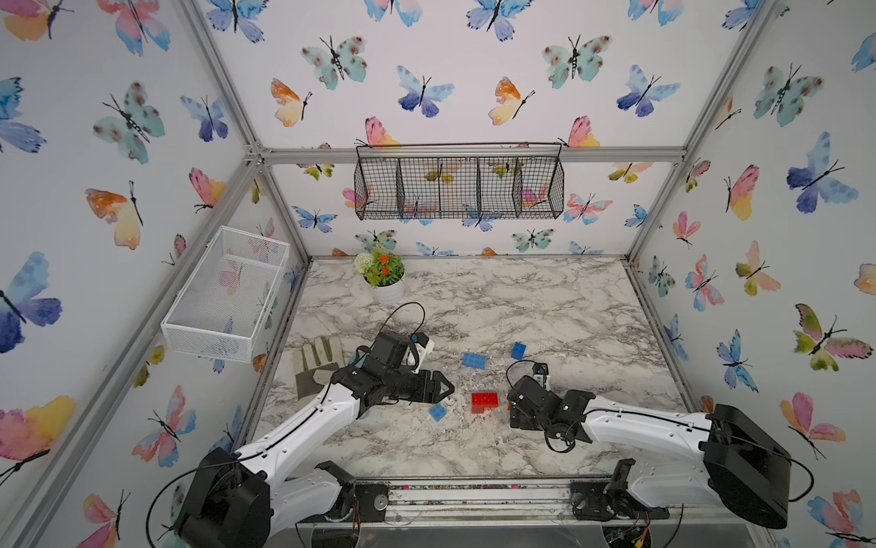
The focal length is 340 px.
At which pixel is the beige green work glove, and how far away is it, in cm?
(320, 360), 96.8 cm
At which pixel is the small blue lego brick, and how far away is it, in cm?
(438, 411), 87.1 cm
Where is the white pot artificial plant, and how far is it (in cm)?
(385, 275), 99.1 cm
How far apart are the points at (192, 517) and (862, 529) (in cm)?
99.7
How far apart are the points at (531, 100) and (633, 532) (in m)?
1.019
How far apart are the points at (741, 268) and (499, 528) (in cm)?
79.7
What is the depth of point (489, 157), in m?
0.941
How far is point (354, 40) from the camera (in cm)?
76.7
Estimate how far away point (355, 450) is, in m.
0.826
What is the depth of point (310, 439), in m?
0.487
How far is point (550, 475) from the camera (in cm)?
80.1
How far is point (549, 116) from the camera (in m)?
0.893
